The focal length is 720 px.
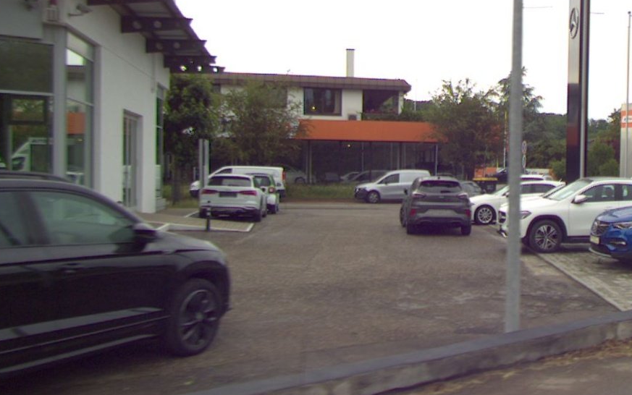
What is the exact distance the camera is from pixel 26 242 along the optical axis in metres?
5.33

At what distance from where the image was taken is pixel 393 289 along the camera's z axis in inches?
410

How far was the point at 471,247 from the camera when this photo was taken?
15707mm

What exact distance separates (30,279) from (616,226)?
10.0 m

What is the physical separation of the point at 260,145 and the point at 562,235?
88.6 feet

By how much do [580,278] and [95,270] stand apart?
838cm

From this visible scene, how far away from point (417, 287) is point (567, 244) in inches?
277

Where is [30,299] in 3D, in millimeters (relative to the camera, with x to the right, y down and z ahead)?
(-1859, 649, 5218)

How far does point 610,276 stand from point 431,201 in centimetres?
750

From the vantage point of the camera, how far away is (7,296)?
516 cm

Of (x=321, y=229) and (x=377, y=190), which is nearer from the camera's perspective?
(x=321, y=229)

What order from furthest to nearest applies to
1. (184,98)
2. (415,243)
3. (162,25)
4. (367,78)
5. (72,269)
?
(367,78)
(184,98)
(162,25)
(415,243)
(72,269)

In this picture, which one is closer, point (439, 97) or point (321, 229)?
point (321, 229)

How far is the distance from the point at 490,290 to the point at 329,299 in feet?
8.59

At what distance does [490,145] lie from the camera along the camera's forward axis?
1632 inches

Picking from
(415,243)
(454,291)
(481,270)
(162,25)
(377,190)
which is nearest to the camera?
(454,291)

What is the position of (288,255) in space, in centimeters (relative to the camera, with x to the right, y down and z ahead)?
(-47, 107, 1416)

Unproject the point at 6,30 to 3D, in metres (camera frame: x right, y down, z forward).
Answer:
(-5.45, -2.90, 14.09)

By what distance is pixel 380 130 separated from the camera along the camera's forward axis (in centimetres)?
4573

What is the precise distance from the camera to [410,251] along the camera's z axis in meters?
15.1

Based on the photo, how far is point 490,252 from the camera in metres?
15.0

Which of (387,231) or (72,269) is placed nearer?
(72,269)

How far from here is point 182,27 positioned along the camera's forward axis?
18620 mm
